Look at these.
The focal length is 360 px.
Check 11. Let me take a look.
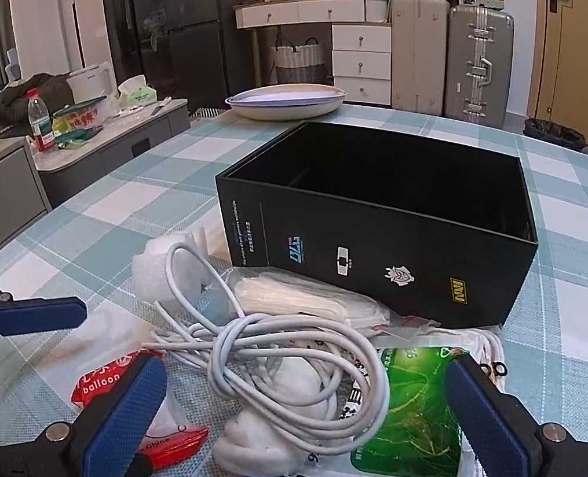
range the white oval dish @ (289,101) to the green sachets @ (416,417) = 45.2 centimetres
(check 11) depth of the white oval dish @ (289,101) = 47.9 centimetres
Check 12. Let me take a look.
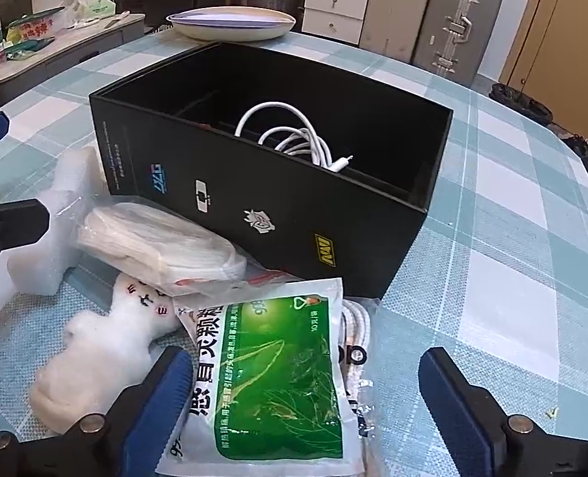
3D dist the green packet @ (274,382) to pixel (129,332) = 5.9 centimetres
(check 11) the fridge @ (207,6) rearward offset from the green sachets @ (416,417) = 183.2 centimetres
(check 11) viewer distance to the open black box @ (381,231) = 16.9 centimetres
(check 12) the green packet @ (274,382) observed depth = 10.9 centimetres
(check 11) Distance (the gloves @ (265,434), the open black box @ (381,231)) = 10.7 centimetres
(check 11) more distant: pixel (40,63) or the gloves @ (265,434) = pixel (40,63)
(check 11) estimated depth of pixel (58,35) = 255.4 centimetres
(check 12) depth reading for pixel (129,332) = 12.2 centimetres
